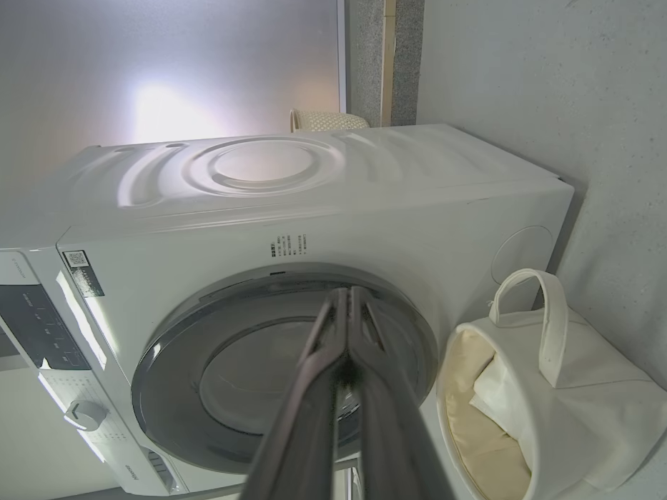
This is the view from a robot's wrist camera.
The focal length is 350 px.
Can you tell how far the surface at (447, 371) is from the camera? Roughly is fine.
It's about 0.64 meters away.
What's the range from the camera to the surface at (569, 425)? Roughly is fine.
Approximately 0.40 meters.
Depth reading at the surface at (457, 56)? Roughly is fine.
The camera is 0.82 meters from the surface at (457, 56).
